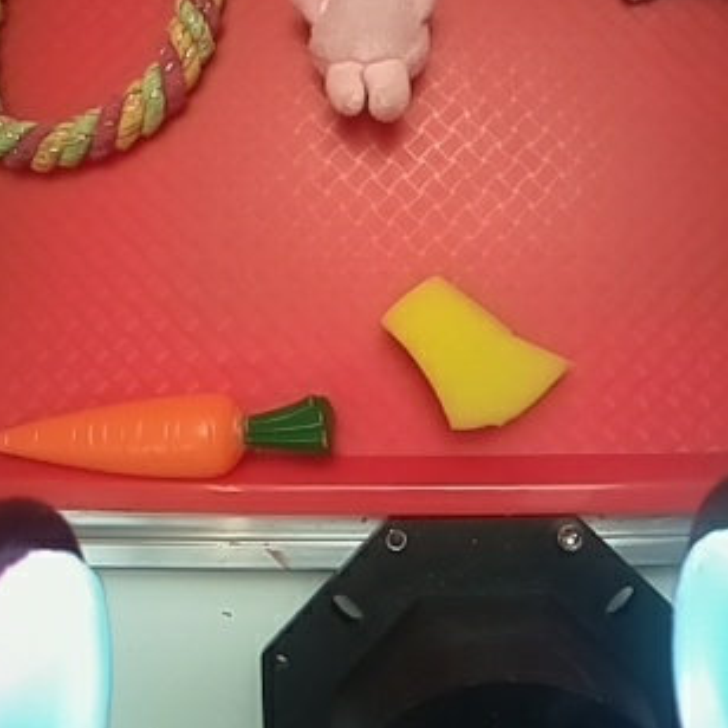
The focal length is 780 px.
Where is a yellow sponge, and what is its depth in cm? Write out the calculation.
Pixel: (469, 353)
Edge pixels: (386, 313), (530, 408)
Size in the image = sqrt((530 - 386)**2 + (408 - 313)**2) = 173 px
Real size ~ 5.7 cm
Depth = focal length * real size / size in the image = 780 * 5.7 / 173 = 25.7 cm
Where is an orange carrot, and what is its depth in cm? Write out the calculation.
Pixel: (157, 436)
Edge pixels: (160, 398), (160, 476)
Size in the image = 476 - 398 = 78 px
Real size ~ 2.6 cm
Depth = focal length * real size / size in the image = 780 * 2.6 / 78 = 26.0 cm
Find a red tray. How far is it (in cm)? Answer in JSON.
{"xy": [360, 339], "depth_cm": 27.8}
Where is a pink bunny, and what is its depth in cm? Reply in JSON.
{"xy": [374, 22], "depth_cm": 26.3}
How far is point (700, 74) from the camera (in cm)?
28.6
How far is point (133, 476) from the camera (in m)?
0.267
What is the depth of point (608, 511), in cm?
25.5
